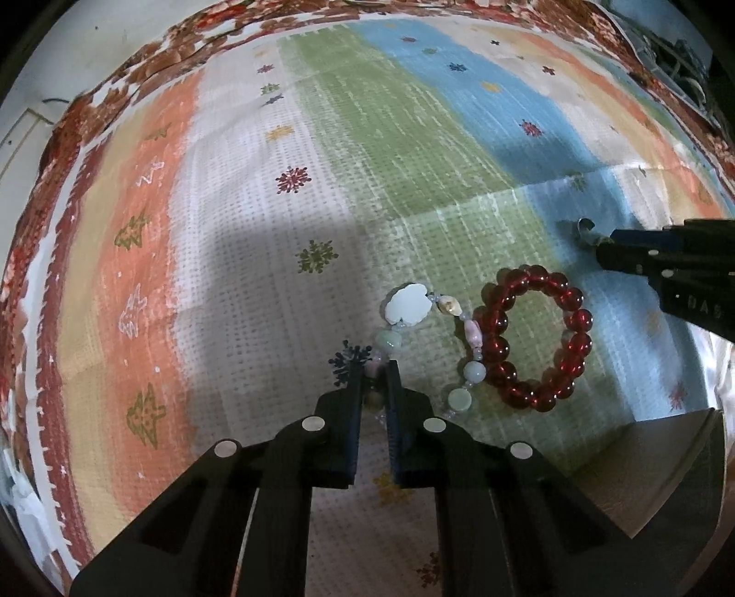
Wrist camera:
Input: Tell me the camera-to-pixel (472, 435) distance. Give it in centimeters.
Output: 11.2 centimeters.
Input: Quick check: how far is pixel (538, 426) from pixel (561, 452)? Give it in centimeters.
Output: 2.3 centimeters.
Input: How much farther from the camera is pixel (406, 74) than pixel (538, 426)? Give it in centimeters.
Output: 9.4 centimeters.
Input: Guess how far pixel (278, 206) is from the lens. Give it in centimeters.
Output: 15.4 centimeters.
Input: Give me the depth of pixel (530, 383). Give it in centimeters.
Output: 11.9 centimeters.
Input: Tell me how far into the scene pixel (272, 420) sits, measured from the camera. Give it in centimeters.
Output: 11.5 centimeters.
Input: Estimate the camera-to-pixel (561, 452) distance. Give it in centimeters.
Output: 10.5 centimeters.
